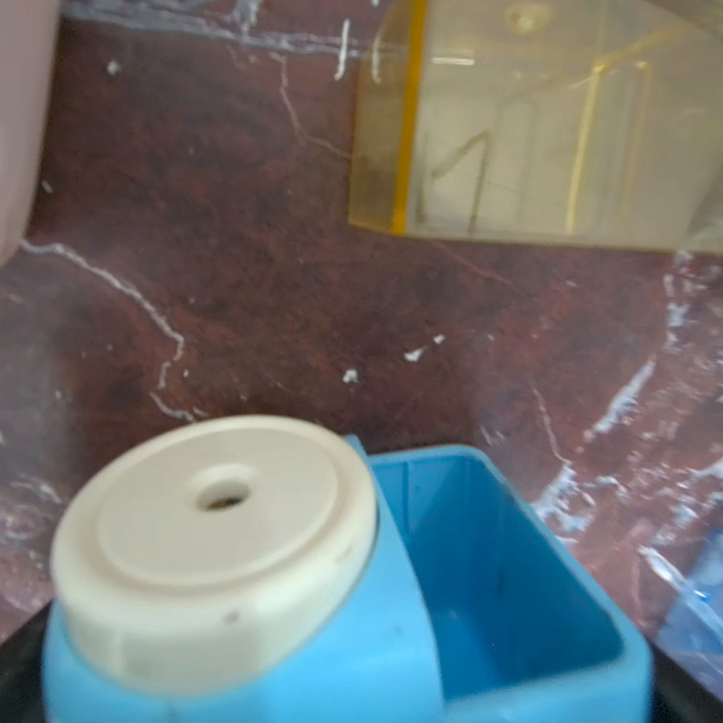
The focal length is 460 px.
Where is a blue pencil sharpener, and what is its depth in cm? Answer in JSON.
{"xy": [307, 591], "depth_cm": 5.7}
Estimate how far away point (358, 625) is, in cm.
5.7
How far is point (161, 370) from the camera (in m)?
0.097
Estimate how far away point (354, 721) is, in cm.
5.3
